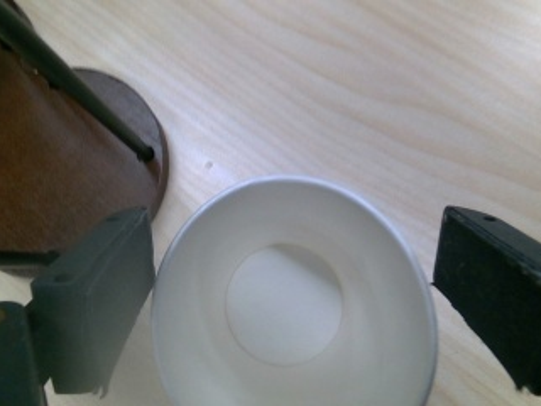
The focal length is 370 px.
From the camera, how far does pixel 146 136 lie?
6.92 inches

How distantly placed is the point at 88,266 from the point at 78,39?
185 millimetres

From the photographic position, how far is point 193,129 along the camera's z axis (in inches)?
7.42

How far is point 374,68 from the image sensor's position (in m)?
0.194

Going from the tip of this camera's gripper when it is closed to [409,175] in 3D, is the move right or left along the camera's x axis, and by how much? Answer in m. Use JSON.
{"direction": "right", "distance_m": 0.062}

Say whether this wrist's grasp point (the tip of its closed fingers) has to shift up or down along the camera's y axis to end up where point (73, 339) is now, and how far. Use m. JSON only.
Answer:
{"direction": "down", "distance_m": 0.018}

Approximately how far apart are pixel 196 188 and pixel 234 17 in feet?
0.327

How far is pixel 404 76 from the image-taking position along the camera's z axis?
7.58 inches

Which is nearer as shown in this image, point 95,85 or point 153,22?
point 95,85

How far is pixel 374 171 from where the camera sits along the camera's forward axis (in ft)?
0.595

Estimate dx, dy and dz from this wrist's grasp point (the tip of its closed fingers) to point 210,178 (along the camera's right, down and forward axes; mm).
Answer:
(-36, -19, 70)

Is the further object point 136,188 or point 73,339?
point 136,188

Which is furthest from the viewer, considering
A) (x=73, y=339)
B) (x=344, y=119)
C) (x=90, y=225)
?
(x=344, y=119)

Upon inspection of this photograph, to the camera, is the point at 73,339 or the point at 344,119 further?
the point at 344,119

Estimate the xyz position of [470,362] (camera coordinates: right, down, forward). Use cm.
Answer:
(8.7, 7.0, 16.1)

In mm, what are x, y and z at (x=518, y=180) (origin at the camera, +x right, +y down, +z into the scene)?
(119, -11, 179)

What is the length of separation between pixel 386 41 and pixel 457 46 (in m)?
0.037

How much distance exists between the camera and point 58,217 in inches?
6.61

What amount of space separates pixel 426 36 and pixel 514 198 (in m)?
0.095

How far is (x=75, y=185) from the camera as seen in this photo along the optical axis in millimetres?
171

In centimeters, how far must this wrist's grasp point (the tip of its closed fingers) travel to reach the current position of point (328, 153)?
8.1

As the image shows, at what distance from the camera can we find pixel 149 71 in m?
0.196

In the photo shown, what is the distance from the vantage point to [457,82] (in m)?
0.191

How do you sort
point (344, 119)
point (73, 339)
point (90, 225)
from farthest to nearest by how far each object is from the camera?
point (344, 119)
point (90, 225)
point (73, 339)

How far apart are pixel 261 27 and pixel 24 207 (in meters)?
0.151

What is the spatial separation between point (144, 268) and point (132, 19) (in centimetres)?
17.2

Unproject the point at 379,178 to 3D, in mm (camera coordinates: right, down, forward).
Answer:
(53, -12, 181)
